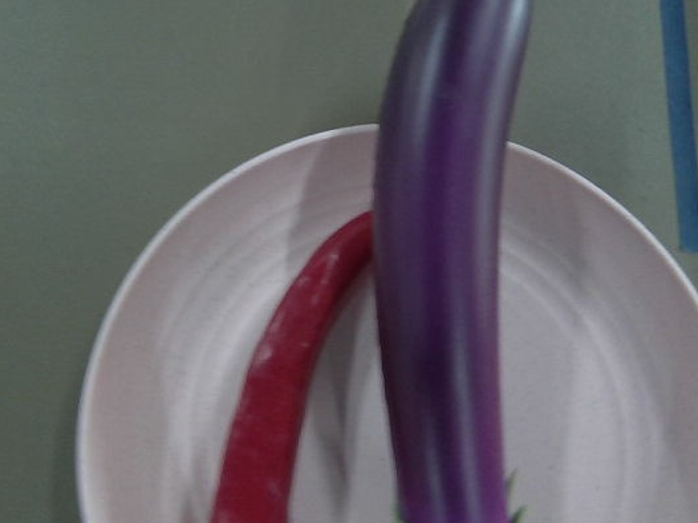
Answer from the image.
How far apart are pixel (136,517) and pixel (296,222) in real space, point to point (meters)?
It's about 0.12 meters.
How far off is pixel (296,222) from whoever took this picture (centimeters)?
Approximately 24 centimeters.
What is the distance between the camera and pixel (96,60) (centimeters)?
26 centimeters, roughly.
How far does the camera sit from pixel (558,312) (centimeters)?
Maybe 24 centimeters.
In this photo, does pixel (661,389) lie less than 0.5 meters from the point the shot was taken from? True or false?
true
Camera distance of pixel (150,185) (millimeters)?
About 257 millimeters.
